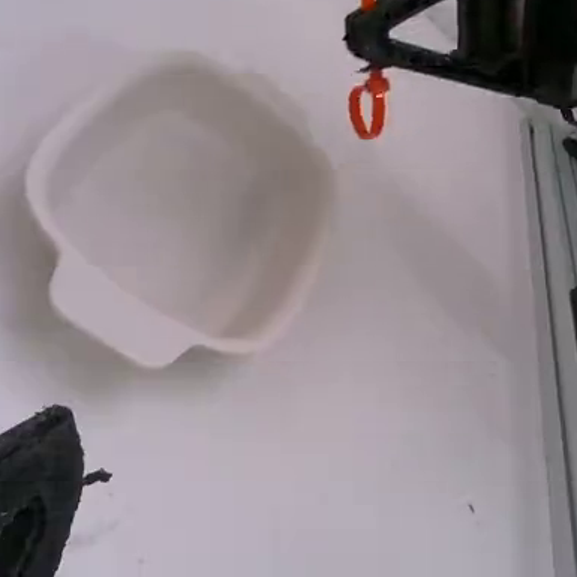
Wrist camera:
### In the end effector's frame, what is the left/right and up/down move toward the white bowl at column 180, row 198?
left by 4.3 inches; down by 2.6 inches

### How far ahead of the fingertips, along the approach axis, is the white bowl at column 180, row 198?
approx. 9.7 inches

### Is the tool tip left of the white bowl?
no

